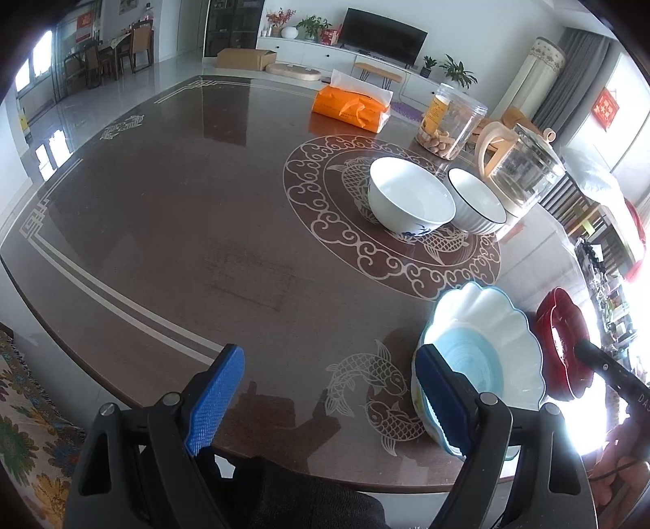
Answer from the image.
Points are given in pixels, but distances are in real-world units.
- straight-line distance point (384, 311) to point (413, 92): 280 centimeters
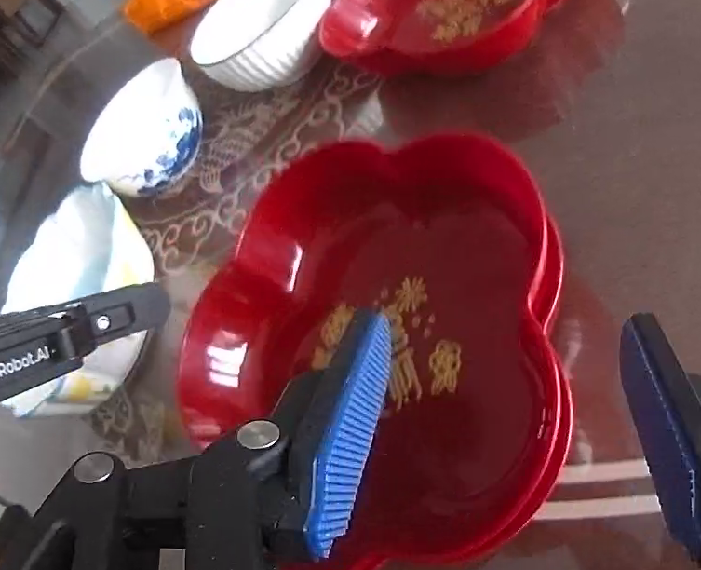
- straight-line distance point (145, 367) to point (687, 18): 38 centimeters
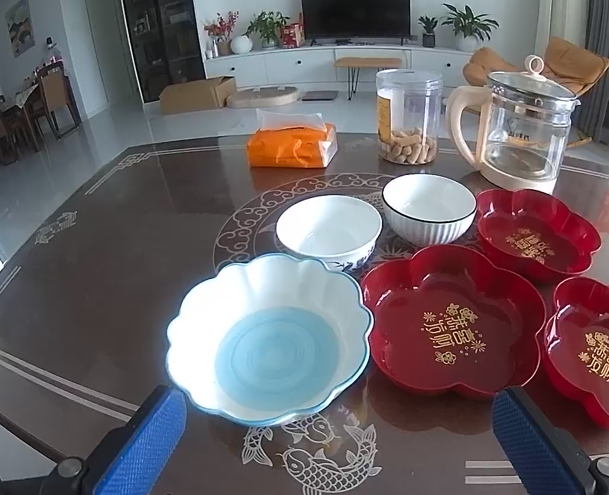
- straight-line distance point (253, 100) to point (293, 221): 255 centimeters
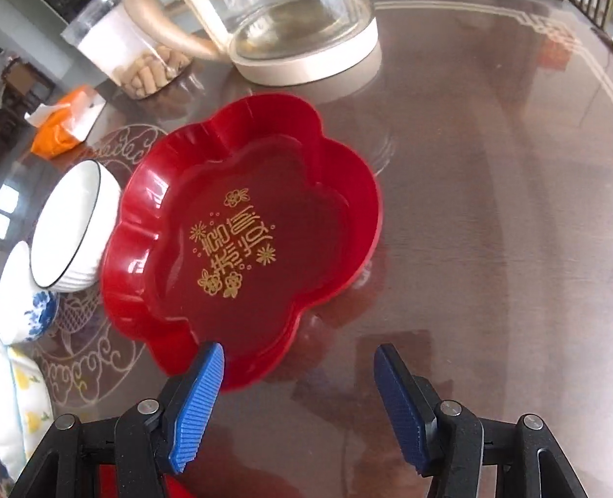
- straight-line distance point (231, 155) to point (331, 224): 9 centimeters
